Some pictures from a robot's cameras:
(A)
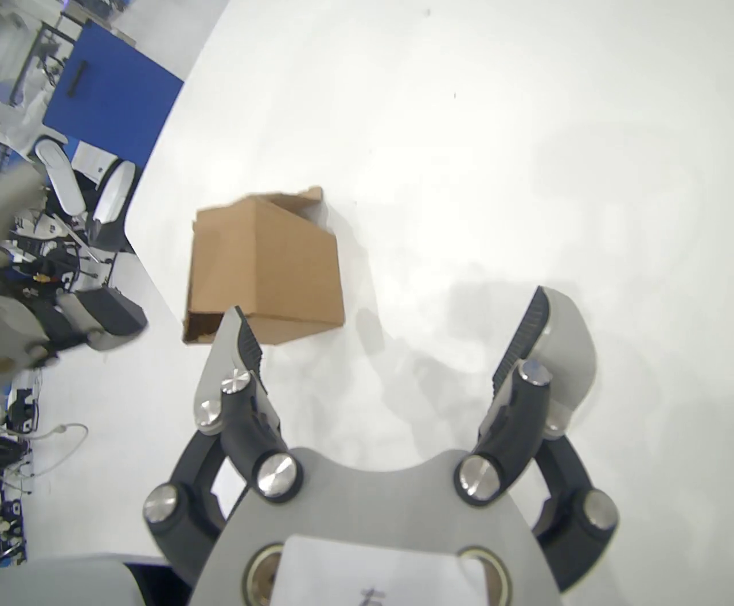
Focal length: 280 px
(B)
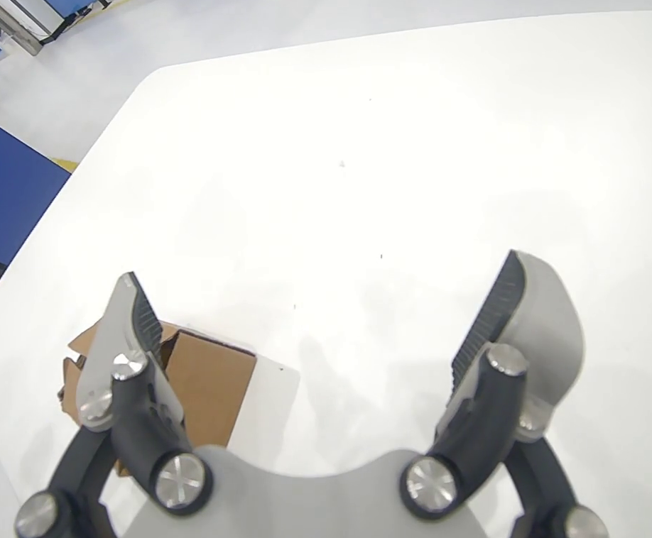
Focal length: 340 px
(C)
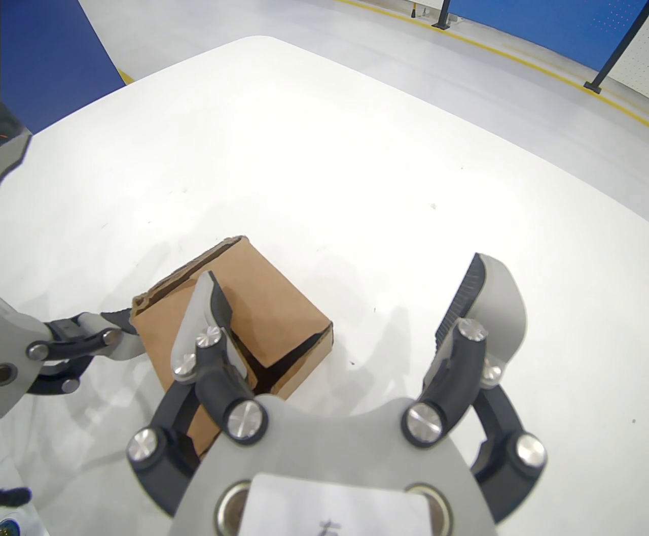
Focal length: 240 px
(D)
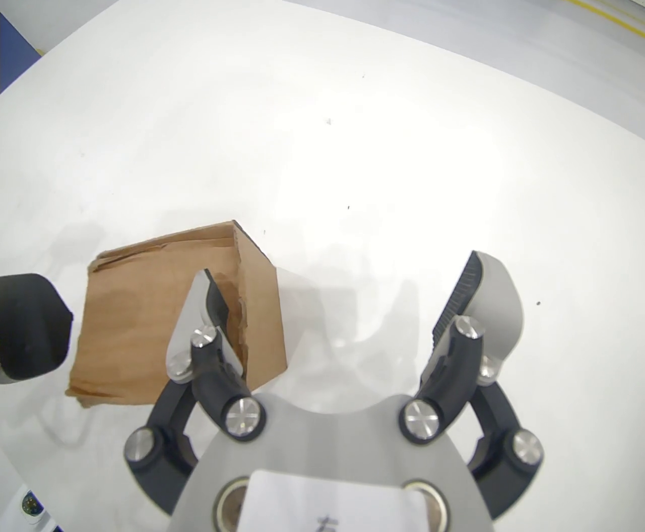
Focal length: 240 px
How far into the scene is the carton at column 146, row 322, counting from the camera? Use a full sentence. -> The carton at column 146, row 322 lies at roughly 4.4 in from the camera.
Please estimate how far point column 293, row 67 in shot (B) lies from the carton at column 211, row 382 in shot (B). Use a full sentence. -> A straight line from point column 293, row 67 in shot (B) to the carton at column 211, row 382 in shot (B) would be 15.5 in long.
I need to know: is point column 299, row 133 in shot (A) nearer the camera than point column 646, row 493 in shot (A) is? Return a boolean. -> False
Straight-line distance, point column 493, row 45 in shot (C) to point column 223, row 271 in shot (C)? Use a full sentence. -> The actual distance between point column 493, row 45 in shot (C) and point column 223, row 271 in shot (C) is close to 129.3 in.
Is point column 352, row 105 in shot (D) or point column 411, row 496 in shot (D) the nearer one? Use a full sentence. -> In the depth comparison of point column 352, row 105 in shot (D) and point column 411, row 496 in shot (D), the closer one is point column 411, row 496 in shot (D).
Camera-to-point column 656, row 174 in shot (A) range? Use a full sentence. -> In camera coordinates, point column 656, row 174 in shot (A) has a depth of 5.6 in.
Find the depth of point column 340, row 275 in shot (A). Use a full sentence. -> Along the camera's viewing axis, point column 340, row 275 in shot (A) is 9.1 in out.
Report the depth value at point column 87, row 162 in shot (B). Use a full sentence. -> The range from the camera to point column 87, row 162 in shot (B) is 21.9 in.
